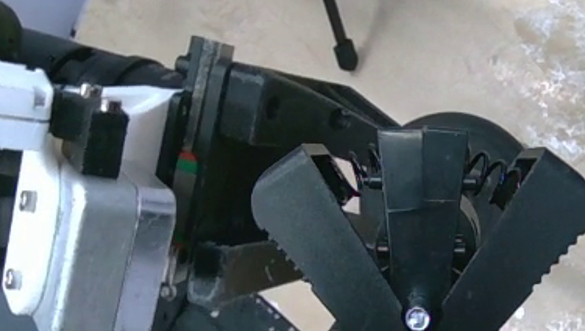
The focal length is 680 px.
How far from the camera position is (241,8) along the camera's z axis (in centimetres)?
61.5

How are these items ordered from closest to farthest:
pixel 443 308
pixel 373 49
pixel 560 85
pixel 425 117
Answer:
1. pixel 443 308
2. pixel 560 85
3. pixel 425 117
4. pixel 373 49

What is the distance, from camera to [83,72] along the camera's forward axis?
0.876 feet

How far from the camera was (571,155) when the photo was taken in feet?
1.266

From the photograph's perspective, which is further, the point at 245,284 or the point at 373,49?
the point at 373,49

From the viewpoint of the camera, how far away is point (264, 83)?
21.4 cm

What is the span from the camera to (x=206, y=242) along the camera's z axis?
0.225 m

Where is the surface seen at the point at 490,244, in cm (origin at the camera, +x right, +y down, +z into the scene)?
(3.0, 1.2, 9.8)

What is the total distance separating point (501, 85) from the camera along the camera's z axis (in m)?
0.428

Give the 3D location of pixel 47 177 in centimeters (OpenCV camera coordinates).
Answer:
(-5.4, 0.3, 16.7)

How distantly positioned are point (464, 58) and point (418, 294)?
14.66 inches

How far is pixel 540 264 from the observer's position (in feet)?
0.320

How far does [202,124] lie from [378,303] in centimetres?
12.7

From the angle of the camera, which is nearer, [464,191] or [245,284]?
[464,191]

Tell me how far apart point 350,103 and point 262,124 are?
0.291 ft

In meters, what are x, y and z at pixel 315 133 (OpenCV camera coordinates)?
(0.009, -0.011, 0.235)

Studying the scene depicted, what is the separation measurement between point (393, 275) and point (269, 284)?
0.467ft

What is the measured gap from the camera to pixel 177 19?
0.673 metres

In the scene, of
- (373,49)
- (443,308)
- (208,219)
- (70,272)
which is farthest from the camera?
(373,49)

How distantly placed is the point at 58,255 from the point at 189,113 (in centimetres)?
6.8

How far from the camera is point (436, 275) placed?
0.103 m

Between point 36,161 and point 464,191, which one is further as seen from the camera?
point 36,161
